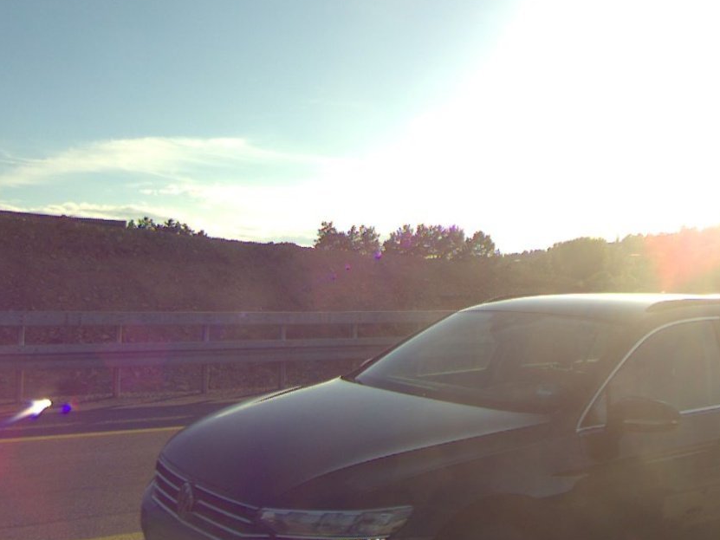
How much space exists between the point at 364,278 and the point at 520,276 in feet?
21.7

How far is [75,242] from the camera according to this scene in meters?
19.4

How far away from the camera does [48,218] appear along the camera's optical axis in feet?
66.0

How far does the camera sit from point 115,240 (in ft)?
65.6

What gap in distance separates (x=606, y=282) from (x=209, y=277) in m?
15.5

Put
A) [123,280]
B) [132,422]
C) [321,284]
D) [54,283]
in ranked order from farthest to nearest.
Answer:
[321,284]
[123,280]
[54,283]
[132,422]

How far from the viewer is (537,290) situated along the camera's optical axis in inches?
1046

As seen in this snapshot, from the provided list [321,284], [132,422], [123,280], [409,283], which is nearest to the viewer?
[132,422]

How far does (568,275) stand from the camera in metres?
30.3

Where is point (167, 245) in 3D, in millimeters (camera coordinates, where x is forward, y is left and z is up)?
(20731, 4790, 567)

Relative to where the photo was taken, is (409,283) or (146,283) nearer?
(146,283)

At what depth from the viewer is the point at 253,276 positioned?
2136cm

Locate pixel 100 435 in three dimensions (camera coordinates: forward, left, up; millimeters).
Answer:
(8012, 2519, -1533)

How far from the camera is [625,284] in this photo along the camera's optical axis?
99.2 ft

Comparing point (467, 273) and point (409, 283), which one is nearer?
point (409, 283)

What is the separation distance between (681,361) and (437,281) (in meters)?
18.3

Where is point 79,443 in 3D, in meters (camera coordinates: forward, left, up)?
(7.74, 2.64, -1.55)

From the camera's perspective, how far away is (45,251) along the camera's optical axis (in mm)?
18679

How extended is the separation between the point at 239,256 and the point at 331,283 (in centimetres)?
252

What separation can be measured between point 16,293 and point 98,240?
10.3 ft

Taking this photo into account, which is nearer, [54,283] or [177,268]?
[54,283]

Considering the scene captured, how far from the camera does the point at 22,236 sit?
18777 millimetres

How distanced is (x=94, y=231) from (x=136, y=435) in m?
12.7
